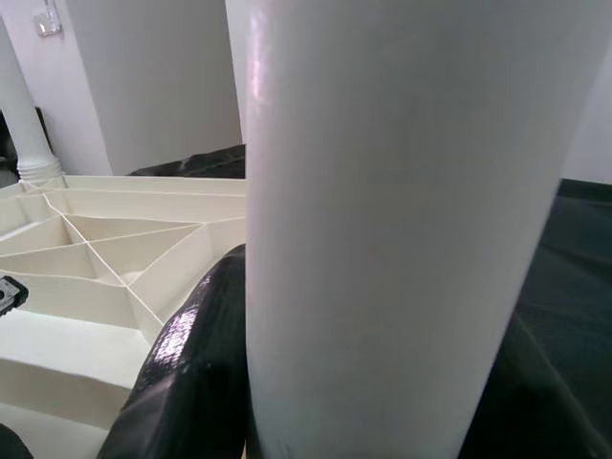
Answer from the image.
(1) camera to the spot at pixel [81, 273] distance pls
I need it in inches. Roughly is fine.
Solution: ~12 in
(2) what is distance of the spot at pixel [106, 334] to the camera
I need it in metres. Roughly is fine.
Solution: ~0.27 m
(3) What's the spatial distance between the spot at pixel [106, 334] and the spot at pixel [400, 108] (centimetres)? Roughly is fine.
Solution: ~29 cm
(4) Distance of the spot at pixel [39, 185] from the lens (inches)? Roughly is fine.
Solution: ~19 in
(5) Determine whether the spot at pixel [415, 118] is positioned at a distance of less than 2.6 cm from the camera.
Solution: no
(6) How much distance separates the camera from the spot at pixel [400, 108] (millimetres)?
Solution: ~44 mm
